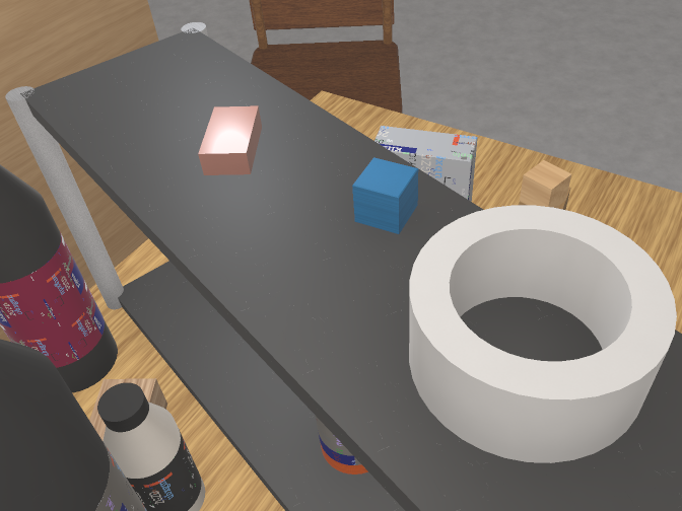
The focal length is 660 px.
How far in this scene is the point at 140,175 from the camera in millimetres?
435

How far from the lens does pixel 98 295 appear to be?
0.704 m

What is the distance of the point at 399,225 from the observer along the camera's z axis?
0.373 m

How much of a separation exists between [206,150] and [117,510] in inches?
8.86

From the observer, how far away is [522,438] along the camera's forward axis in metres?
0.262

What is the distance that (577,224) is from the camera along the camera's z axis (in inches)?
12.00

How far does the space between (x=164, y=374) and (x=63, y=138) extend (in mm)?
249

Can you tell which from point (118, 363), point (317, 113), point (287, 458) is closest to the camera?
point (317, 113)

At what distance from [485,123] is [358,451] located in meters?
2.307

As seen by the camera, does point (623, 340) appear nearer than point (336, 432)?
Yes

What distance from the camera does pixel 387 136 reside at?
59.5cm

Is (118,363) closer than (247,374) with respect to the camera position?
No

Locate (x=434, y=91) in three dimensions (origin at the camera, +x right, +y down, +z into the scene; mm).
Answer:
(379, -661, 2635)

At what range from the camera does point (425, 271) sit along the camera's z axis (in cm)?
29.0

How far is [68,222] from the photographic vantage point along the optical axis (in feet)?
1.983

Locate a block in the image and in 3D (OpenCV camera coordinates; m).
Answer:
(386,195), at (0.025, -0.033, 0.362)

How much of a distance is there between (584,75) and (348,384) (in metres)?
2.666

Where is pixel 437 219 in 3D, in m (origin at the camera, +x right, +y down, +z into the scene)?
(0.057, -0.021, 0.385)

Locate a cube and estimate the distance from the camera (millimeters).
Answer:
(545, 186), 467 millimeters
